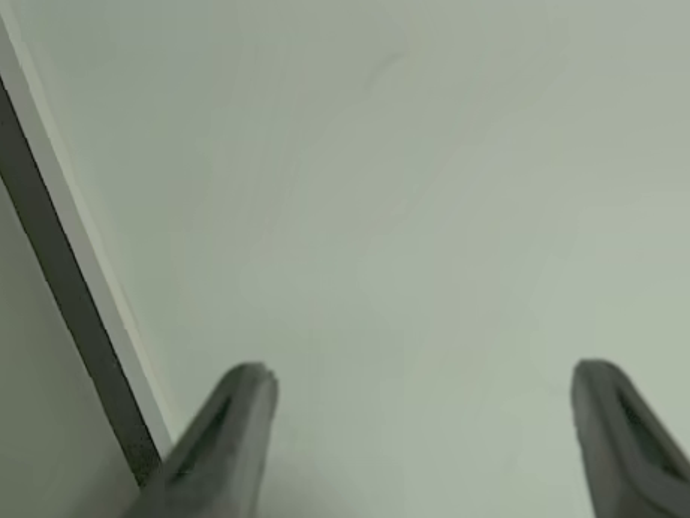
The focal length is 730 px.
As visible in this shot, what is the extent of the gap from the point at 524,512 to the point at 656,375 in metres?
0.223

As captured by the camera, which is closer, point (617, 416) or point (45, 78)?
point (617, 416)

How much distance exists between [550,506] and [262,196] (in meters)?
0.444

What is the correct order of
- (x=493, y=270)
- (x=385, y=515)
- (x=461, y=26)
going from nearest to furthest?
1. (x=461, y=26)
2. (x=493, y=270)
3. (x=385, y=515)

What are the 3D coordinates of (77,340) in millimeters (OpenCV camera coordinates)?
(-273, 85, 769)

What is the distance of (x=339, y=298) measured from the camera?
27.23 inches

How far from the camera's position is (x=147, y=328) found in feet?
2.472

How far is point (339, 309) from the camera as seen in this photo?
69.6 cm

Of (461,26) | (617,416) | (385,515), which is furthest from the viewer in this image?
(385,515)

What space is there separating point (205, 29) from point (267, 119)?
82 mm

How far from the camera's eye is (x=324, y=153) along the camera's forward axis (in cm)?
63.0

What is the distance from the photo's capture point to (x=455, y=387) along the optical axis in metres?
0.708

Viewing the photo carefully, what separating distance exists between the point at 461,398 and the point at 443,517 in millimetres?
168

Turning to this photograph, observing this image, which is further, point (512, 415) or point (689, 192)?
point (512, 415)

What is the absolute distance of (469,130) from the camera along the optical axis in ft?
1.951

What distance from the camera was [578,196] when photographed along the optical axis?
0.598 m

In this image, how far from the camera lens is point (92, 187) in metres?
0.693

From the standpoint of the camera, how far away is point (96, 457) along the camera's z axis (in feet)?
2.600

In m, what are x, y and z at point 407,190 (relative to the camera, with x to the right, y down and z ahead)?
(0.055, -0.057, 0.628)

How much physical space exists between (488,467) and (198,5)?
1.689 feet

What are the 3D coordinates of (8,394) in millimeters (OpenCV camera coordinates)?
(-307, 125, 684)

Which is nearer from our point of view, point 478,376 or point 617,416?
point 617,416

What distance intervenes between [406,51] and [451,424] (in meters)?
0.367
